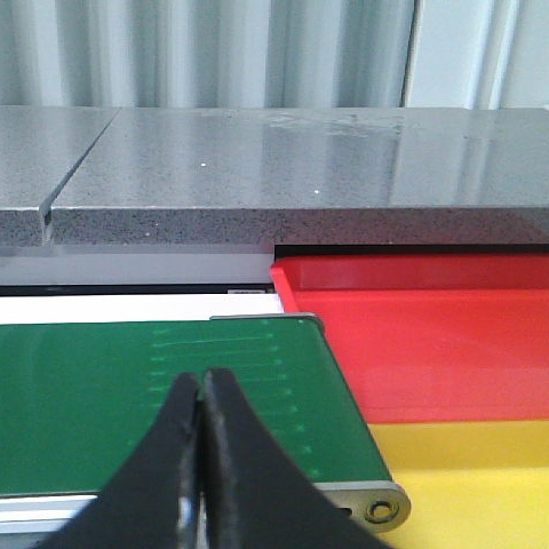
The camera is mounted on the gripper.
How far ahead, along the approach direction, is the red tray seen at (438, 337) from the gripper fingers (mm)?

Around 341 mm

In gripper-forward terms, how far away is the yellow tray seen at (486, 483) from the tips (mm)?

Around 178 mm

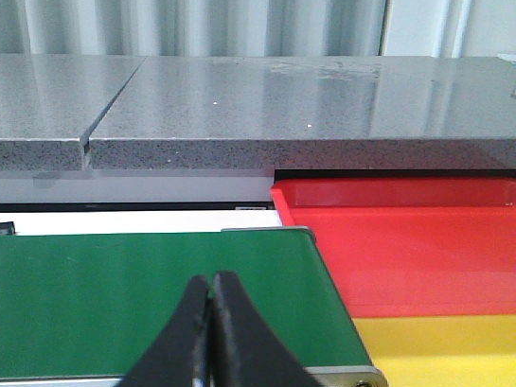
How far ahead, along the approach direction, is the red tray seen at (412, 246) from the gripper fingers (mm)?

Around 340 mm

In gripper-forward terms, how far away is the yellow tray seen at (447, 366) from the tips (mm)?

Around 177 mm

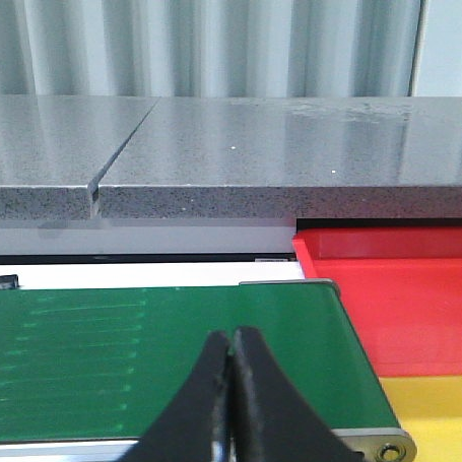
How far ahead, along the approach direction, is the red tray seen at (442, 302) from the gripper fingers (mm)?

Around 339 mm

